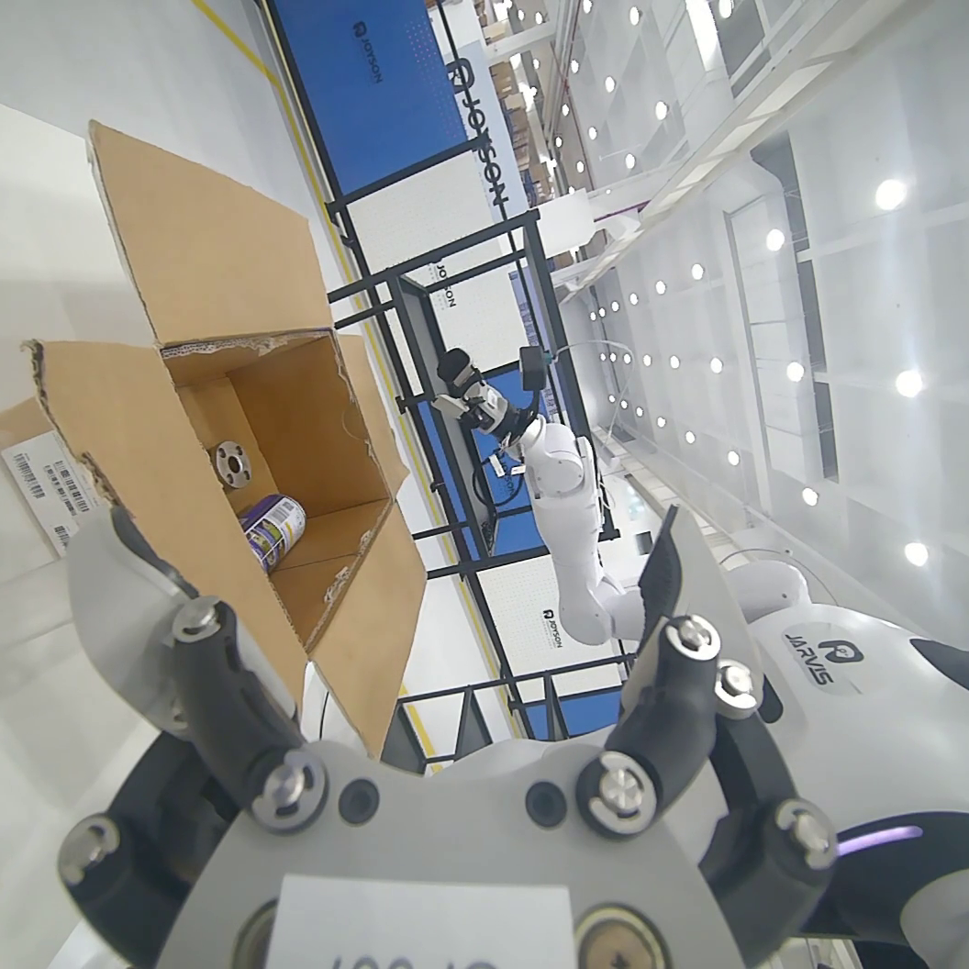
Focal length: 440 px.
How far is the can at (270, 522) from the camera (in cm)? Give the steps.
Actual size ≈ 6.3 cm
Edges: (257, 503), (289, 548)
Size in pixels = √((289 − 257)² + (548 − 503)²) = 55 px
Depth = focal length × actual size / size in pixels = 440 × 6.3 / 55 = 50.4 cm
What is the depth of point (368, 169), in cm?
283.5
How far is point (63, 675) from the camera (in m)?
0.293
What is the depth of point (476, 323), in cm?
307.9
